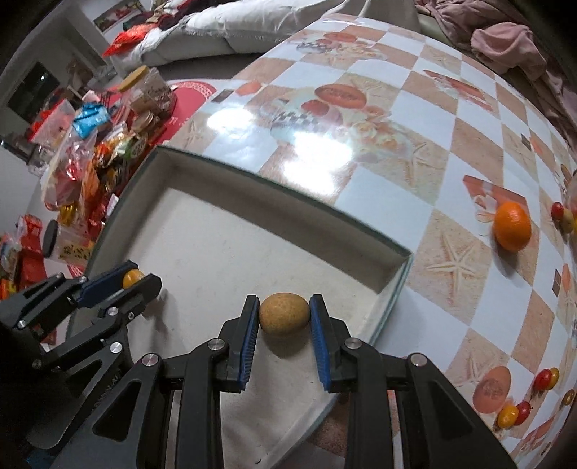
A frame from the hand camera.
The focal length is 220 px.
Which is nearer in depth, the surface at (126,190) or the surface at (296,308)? The surface at (296,308).
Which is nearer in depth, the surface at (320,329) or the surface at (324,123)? The surface at (320,329).
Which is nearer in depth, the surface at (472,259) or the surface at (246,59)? The surface at (472,259).
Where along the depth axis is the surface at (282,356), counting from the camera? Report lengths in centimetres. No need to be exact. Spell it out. Thirteen centimetres.
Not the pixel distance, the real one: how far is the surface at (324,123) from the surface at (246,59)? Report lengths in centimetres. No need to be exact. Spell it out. One hundred fifty centimetres.
